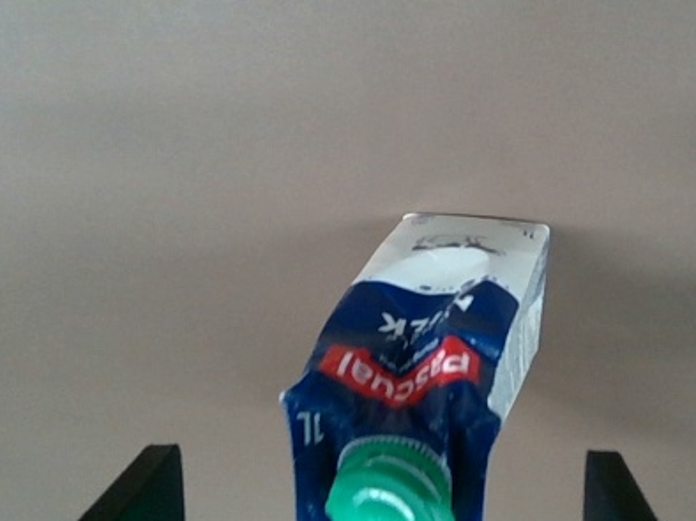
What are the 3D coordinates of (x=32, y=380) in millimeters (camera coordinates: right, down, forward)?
(-198, 75, 467)

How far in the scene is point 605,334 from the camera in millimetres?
337

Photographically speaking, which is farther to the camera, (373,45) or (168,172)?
(168,172)

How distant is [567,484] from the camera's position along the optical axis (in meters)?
0.372

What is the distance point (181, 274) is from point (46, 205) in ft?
0.295

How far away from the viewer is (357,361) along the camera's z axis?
0.201m

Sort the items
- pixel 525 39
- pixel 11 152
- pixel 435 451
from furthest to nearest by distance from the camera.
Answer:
1. pixel 11 152
2. pixel 525 39
3. pixel 435 451

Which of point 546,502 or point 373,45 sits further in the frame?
point 546,502

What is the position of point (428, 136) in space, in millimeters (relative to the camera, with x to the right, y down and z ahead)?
(40, -61, 333)

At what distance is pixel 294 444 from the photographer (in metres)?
0.185

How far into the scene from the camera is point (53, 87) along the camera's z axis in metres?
0.391

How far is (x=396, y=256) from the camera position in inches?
10.74

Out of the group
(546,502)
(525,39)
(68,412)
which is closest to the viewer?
(525,39)

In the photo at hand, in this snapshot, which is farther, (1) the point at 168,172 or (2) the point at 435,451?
(1) the point at 168,172

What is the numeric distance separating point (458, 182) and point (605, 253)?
8.0cm

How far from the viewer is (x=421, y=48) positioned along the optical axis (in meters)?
0.320

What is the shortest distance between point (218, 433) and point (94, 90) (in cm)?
21.2

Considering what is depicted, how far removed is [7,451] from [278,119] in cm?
30.8

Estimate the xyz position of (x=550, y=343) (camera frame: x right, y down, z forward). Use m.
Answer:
(0.105, 0.043, 0.348)

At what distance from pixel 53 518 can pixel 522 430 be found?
1.088 feet

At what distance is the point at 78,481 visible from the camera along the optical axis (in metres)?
0.484

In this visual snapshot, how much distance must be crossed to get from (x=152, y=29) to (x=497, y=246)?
0.705 ft

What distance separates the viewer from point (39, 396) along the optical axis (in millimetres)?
470
